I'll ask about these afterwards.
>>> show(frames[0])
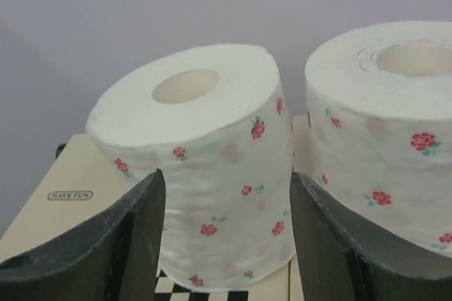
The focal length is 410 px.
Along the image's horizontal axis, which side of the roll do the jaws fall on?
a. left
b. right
a
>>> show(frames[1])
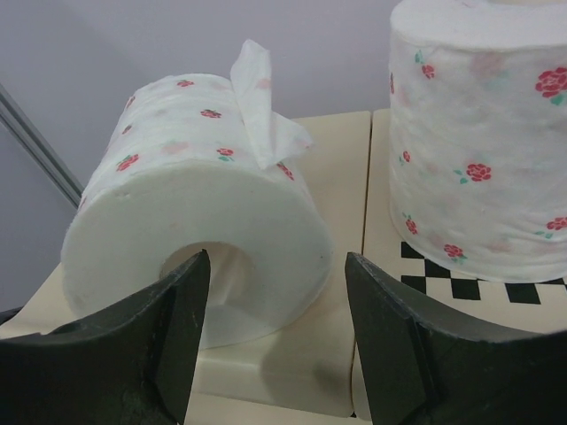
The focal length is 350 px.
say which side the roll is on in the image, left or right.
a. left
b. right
a
